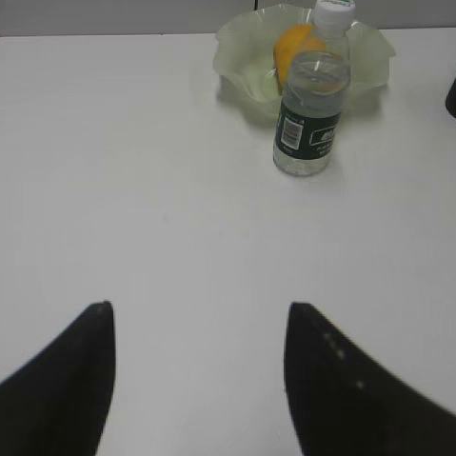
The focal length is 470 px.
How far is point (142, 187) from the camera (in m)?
0.479
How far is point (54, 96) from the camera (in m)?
0.589
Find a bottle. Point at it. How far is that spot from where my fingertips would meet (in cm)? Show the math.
Where the fingertips would meet: at (199, 349), depth ≈ 12.0 cm
Bottle: at (316, 87), depth ≈ 41.2 cm
Ahead = object depth - fingertip depth = 41.2 - 12.0 = 29.2 cm
Right of the fingertips ≈ 10.9 cm
Down from the fingertips ≈ -14.4 cm
Distance = √(ahead² + right² + down²) = √(29.2² + 10.9² + (-14.4)²) = 34.3 cm
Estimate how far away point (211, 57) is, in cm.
64.6
